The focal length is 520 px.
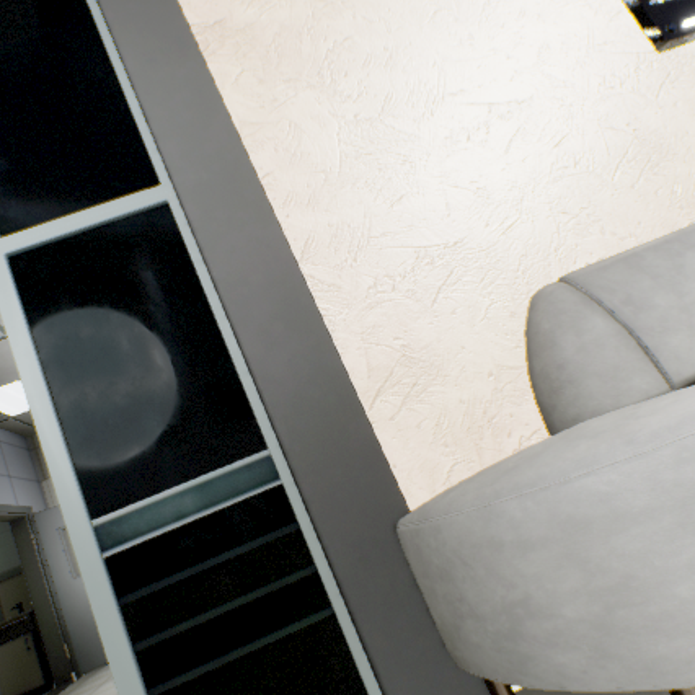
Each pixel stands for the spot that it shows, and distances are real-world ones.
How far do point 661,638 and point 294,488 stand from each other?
1.04 m

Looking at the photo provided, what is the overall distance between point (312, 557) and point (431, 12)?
2234mm

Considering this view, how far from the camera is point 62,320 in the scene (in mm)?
1800

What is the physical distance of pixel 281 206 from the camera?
197cm

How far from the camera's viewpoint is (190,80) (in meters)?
2.07

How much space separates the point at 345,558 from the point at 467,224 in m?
1.28

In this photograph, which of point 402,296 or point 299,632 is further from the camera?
point 402,296

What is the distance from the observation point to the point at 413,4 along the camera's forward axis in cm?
236

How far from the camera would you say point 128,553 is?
1.57 m

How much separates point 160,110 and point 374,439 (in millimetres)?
1470

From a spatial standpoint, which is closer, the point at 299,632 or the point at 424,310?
the point at 299,632

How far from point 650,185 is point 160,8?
2.04m

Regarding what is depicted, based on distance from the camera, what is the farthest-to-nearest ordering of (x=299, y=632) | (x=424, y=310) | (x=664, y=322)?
(x=424, y=310), (x=664, y=322), (x=299, y=632)

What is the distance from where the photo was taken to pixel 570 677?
1.09m

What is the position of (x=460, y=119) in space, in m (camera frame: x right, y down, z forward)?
(0.43, -0.88, 2.20)

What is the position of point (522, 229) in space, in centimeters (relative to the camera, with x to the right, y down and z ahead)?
(64, -43, 206)

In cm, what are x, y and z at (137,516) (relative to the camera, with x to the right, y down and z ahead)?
(-69, 56, 161)

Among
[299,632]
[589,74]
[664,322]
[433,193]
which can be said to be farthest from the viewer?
[589,74]

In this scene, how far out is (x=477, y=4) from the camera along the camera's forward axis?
94.6 inches

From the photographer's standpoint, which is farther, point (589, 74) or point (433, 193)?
point (589, 74)

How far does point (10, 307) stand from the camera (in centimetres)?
176

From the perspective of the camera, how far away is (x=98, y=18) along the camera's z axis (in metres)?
2.21

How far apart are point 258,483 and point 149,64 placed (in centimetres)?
166
